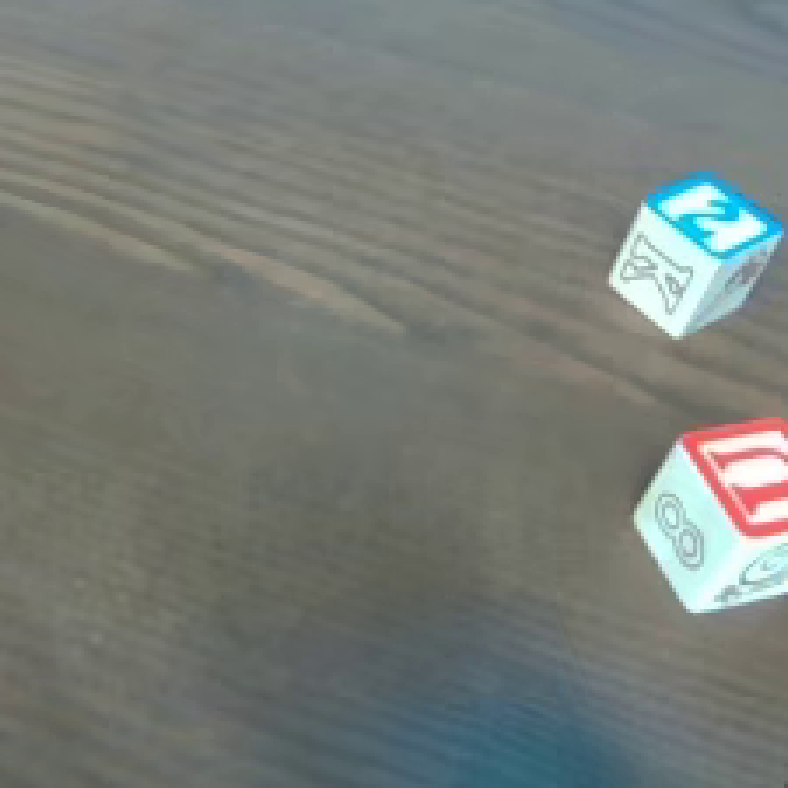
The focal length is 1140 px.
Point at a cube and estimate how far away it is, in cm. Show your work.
Location: (705, 236)
Endpoints: (647, 313), (738, 193)
Size in pixels = sqrt((738 - 647)**2 + (313 - 193)**2) = 151 px
Real size ~ 4.1 cm
Depth = focal length * real size / size in pixels = 1140 * 4.1 / 151 = 31.0 cm
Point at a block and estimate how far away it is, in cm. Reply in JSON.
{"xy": [747, 513], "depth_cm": 24.5}
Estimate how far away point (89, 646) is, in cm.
24.3
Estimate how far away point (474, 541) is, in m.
0.271
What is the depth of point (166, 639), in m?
0.246
